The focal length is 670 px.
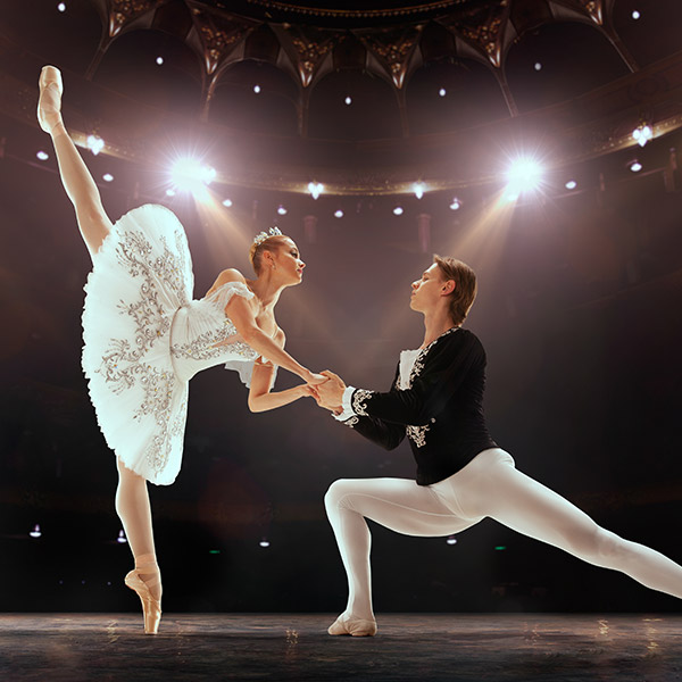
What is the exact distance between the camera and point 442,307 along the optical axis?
8.53 feet

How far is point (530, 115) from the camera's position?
331 inches

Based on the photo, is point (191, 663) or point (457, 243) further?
point (457, 243)

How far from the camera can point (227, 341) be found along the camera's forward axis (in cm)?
280

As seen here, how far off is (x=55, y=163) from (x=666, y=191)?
7092 mm

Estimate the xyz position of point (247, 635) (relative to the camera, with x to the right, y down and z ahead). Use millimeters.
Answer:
(-388, 1219, 2760)

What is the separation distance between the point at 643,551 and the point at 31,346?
22.8 feet

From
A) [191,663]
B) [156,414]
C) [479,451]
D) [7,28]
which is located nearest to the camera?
[191,663]

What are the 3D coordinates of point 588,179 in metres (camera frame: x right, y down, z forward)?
(3.06, -2.00, 8.26)

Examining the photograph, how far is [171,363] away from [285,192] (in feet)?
21.0

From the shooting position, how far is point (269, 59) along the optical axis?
8336mm

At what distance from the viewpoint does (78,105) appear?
769 cm

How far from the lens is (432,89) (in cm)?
867

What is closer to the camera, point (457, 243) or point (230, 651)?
point (230, 651)

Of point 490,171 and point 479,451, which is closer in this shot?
point 479,451

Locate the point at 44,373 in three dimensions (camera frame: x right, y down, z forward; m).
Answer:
(-3.33, 0.36, 7.51)

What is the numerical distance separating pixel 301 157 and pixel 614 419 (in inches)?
200

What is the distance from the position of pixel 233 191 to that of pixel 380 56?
2.51m

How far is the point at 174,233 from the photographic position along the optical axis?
9.82 ft

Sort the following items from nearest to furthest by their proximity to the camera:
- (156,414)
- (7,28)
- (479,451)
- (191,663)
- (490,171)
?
(191,663), (479,451), (156,414), (7,28), (490,171)

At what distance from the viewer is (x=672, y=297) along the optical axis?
7.62m

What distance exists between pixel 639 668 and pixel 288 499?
20.7ft

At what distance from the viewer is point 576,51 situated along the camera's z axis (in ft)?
26.4
